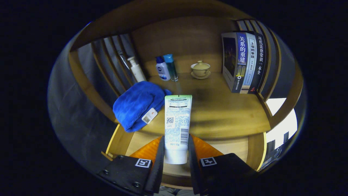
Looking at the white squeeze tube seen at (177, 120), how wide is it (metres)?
I'd say 0.034 metres.
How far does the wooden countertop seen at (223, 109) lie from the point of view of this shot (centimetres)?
Depth: 23.9 centimetres.
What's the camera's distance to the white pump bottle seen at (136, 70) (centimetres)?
Approximately 36.1 centimetres.
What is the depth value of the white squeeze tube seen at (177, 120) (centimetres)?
About 12.1 centimetres.
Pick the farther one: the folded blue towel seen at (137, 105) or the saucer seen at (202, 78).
The saucer is more distant.
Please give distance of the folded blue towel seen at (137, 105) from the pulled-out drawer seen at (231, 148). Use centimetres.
Close to 36.7 centimetres.
